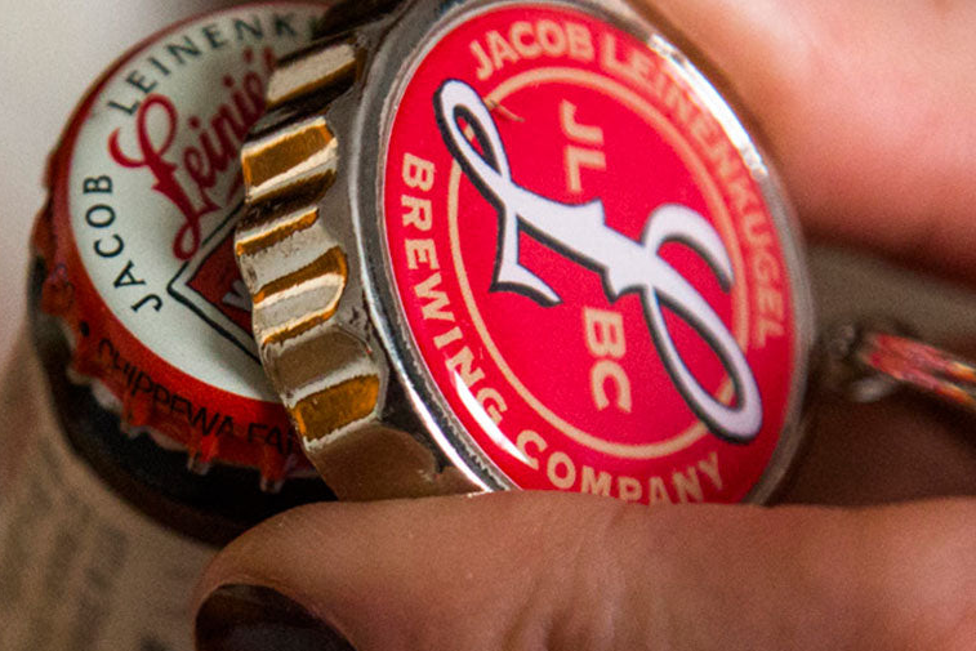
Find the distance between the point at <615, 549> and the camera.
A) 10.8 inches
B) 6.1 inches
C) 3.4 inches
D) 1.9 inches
B
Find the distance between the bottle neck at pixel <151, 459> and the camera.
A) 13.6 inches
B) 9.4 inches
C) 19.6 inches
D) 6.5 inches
D
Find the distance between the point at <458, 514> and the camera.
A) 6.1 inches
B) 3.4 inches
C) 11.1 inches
A
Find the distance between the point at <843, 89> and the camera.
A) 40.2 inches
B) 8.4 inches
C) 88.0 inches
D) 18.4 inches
B
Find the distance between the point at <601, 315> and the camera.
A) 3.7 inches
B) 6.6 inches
B
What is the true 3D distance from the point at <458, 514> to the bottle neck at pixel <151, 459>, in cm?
2.3 centimetres
